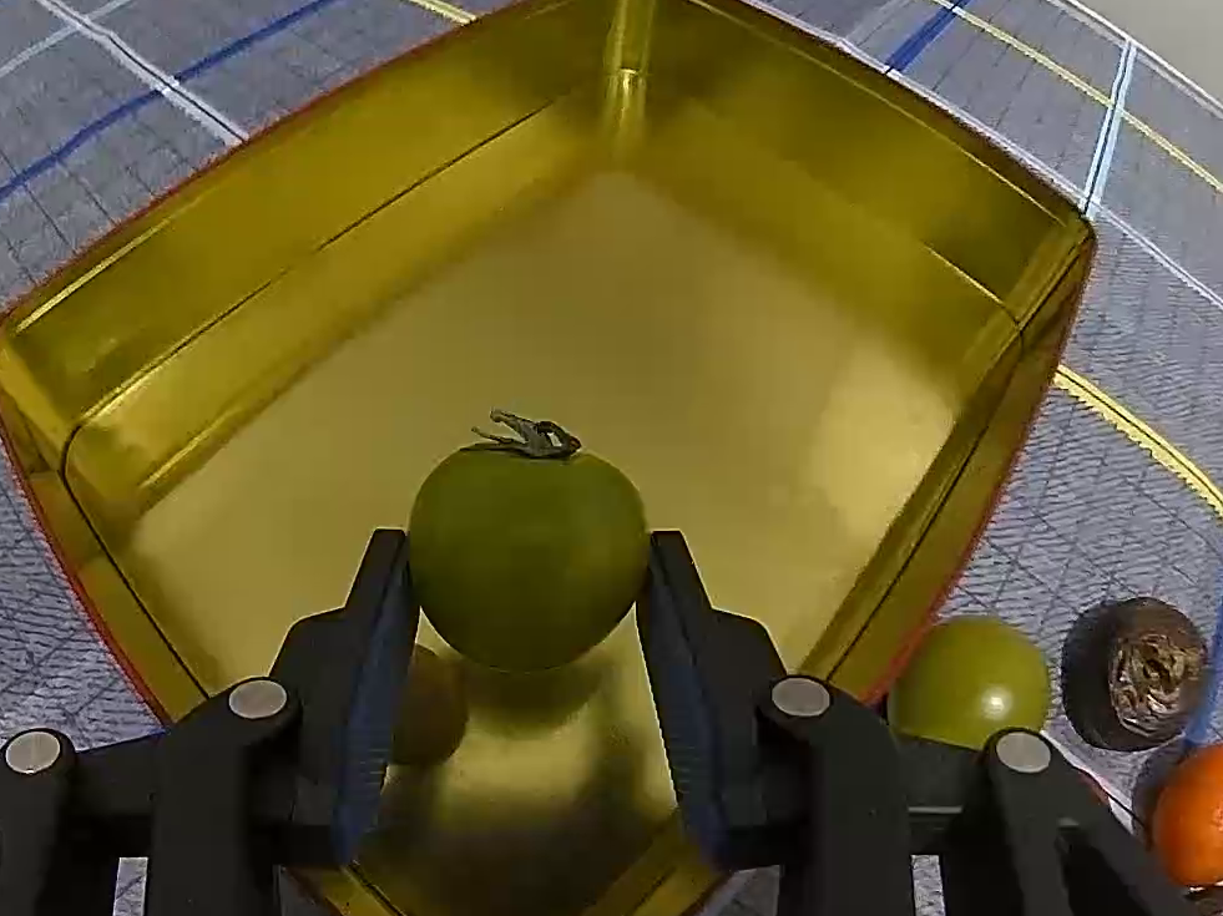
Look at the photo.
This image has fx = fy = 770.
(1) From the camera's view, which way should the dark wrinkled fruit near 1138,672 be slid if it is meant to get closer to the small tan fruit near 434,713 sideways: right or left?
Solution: left
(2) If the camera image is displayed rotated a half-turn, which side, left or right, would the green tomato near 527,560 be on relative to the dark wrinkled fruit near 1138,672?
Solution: right
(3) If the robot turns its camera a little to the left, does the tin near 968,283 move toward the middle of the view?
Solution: no
